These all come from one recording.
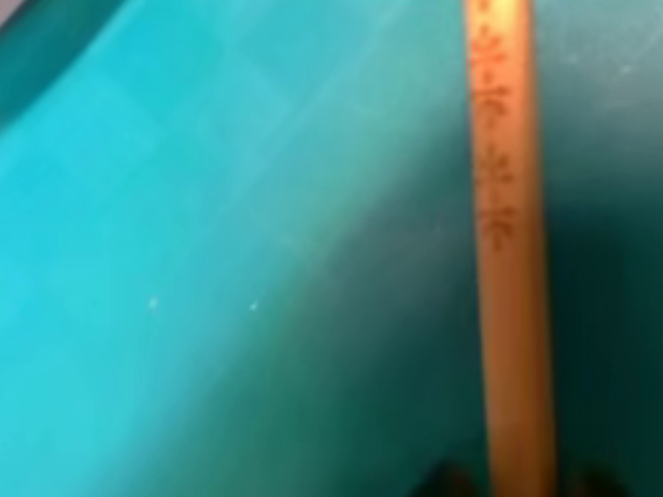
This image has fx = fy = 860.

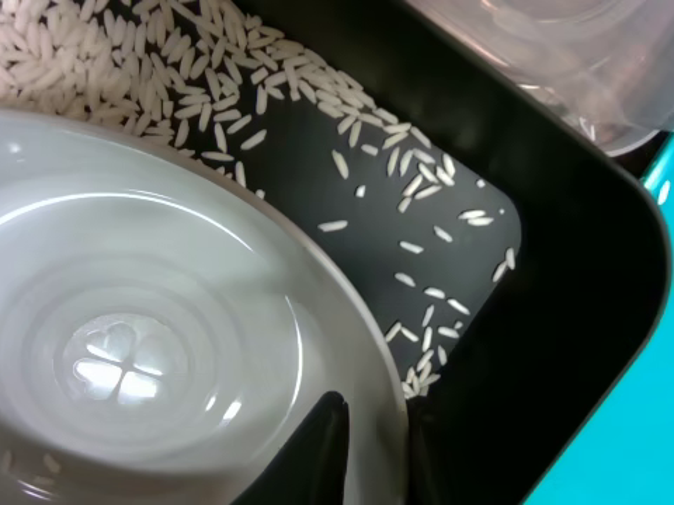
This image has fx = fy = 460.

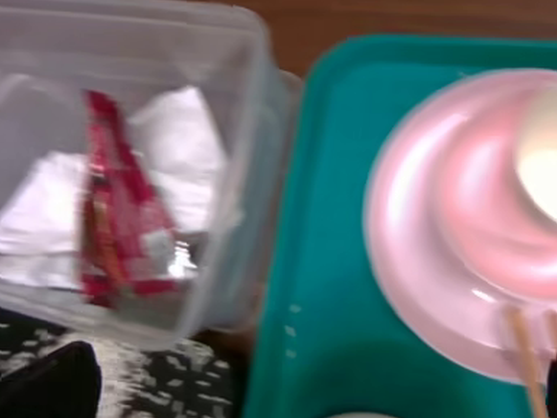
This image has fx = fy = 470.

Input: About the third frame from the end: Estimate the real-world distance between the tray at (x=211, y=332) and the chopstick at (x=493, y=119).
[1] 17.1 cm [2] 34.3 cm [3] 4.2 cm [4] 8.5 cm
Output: 3
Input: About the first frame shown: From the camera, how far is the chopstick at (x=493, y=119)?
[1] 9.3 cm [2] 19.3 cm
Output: 1
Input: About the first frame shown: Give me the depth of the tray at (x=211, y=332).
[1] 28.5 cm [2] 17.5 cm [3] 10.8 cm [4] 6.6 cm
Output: 3
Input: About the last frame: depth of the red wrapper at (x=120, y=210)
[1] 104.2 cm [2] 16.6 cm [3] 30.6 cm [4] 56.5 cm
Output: 3
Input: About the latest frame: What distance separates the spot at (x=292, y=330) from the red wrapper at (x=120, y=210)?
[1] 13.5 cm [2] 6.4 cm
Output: 1
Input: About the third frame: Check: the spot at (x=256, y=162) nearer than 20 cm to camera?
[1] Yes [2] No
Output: 2
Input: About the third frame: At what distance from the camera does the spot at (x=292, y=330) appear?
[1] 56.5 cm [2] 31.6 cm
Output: 2
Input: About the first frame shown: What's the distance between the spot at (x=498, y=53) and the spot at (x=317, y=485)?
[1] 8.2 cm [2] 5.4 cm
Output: 2
